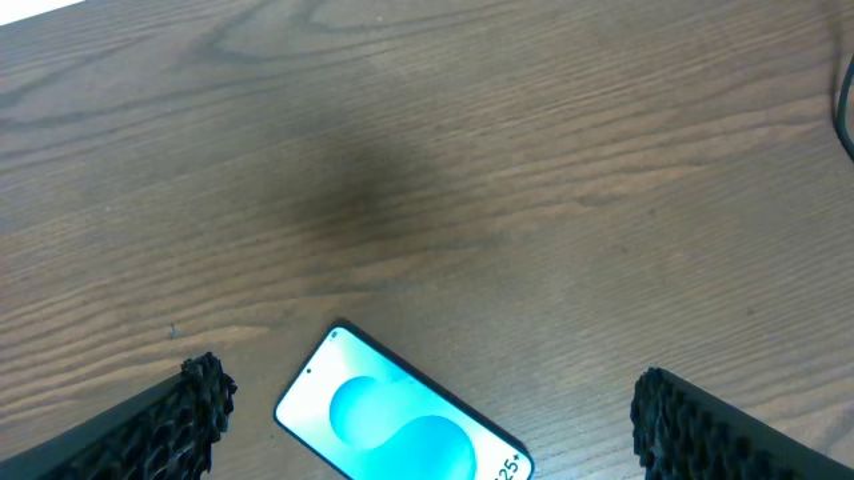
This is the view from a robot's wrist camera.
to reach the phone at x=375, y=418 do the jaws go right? no
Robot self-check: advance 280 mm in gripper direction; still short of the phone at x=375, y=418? no
